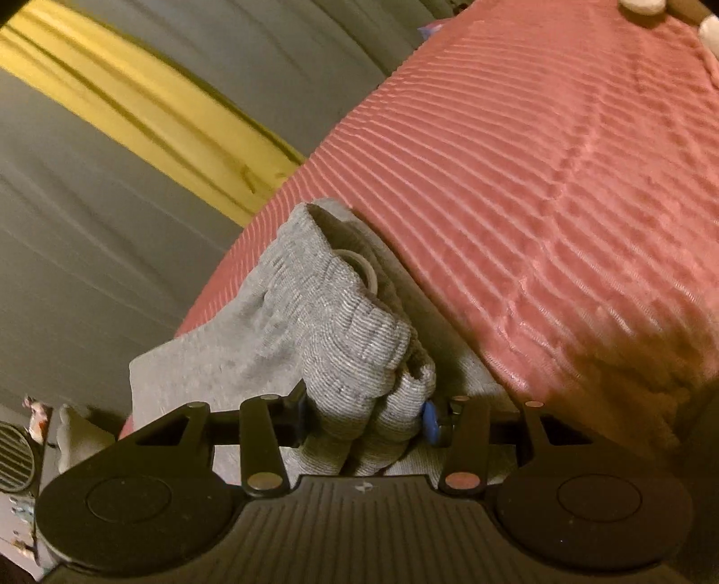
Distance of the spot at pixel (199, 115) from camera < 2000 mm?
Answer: yes
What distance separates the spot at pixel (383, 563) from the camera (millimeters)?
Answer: around 39 mm
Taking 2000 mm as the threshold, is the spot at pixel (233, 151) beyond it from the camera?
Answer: no
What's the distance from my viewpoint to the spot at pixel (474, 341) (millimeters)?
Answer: around 169 mm
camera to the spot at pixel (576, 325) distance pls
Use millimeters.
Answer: around 136 mm
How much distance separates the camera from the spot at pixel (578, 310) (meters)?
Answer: around 0.138 m
